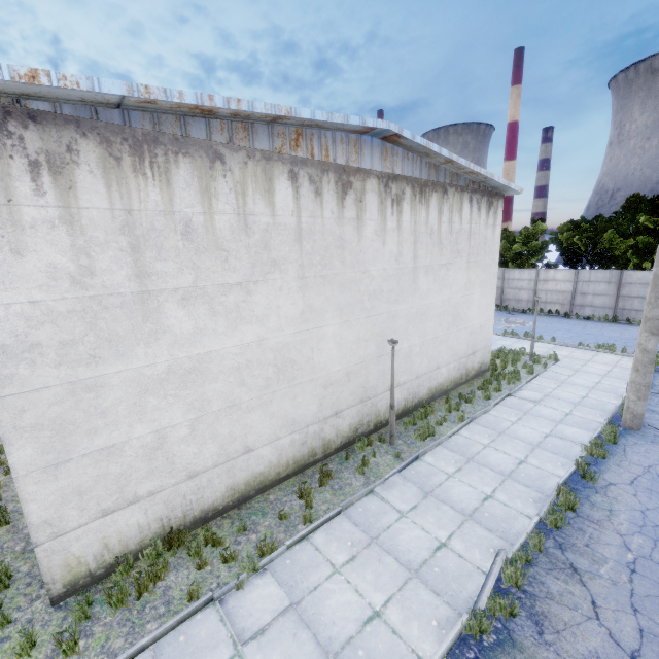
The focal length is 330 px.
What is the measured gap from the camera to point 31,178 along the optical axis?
4.77 meters

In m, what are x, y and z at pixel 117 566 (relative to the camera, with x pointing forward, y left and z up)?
(6.32, 4.06, -4.56)

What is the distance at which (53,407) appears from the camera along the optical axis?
535cm

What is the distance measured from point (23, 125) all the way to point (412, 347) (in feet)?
34.6

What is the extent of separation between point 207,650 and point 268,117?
9.25 meters

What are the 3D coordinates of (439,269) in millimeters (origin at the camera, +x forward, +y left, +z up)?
(11797, -3926, 2157)

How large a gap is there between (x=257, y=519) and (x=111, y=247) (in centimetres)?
638

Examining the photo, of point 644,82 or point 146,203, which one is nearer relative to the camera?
point 146,203

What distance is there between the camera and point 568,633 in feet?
16.8

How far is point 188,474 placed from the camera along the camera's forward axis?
23.0 ft

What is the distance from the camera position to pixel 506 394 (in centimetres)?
1298

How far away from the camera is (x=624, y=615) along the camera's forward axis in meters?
5.34

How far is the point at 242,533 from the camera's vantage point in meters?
7.15

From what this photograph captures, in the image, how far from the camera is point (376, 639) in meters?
5.12

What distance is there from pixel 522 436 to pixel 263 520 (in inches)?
323

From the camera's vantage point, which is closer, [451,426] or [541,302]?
[451,426]

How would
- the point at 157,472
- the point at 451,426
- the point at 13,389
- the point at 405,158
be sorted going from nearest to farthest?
1. the point at 13,389
2. the point at 157,472
3. the point at 405,158
4. the point at 451,426

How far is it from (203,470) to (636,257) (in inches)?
1278

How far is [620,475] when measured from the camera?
8516mm

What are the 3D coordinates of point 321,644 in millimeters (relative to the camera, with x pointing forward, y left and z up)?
(5094, 119, -4863)

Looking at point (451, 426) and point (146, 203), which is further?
point (451, 426)

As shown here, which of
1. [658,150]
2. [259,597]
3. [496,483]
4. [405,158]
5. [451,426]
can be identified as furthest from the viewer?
[658,150]

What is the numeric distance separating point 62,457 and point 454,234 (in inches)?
493
